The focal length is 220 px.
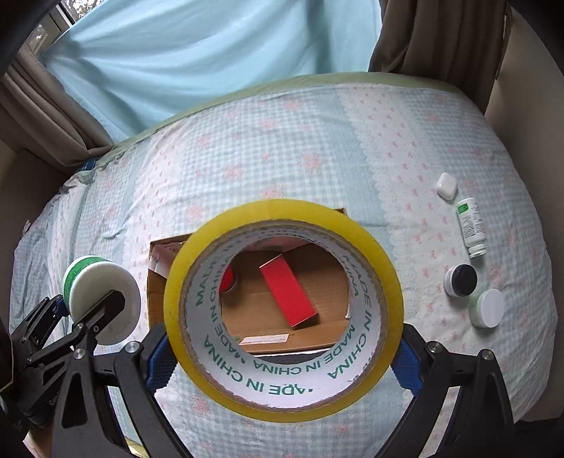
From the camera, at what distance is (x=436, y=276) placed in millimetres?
302

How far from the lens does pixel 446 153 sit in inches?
13.87

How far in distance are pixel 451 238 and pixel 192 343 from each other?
423mm

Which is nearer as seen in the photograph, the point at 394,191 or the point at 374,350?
the point at 374,350

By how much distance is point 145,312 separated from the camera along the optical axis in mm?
385

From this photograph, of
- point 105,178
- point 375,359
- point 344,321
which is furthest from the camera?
point 105,178

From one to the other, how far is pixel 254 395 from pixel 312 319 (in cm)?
25.5

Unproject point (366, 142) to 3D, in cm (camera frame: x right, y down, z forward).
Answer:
(17.7, -21.0, 39.9)

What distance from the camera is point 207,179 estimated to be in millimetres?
454

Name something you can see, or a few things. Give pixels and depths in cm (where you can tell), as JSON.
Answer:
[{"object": "white-lidded pot", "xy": [488, 307]}, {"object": "black-lidded pot", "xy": [460, 280], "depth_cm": 25.2}, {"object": "small white bottle", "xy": [471, 227]}, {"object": "open cardboard box", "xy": [157, 292], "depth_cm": 30.7}, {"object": "bed", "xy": [317, 141], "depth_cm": 42.3}, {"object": "white earbud case", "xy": [447, 186], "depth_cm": 32.2}]

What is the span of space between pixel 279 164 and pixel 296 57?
0.578m

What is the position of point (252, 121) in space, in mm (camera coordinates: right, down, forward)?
(-74, -300, 475)

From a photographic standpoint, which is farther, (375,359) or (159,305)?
(159,305)

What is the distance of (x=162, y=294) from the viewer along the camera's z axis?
0.317 metres

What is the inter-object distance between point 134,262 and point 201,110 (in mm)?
478

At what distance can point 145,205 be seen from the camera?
1.566ft

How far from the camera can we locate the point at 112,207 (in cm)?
51.8

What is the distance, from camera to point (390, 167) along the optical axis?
1.223 ft
